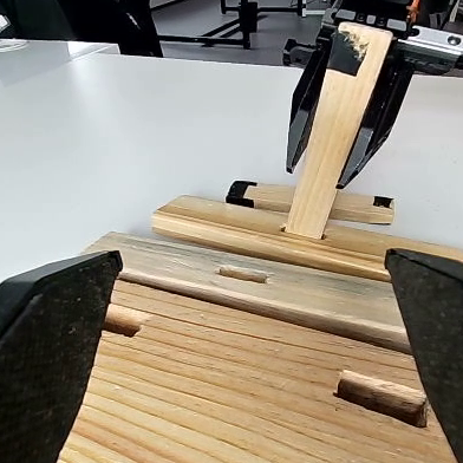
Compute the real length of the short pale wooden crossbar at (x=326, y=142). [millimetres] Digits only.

118

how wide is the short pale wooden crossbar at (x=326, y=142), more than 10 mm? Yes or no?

Yes

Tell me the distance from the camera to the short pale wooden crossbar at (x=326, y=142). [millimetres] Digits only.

202

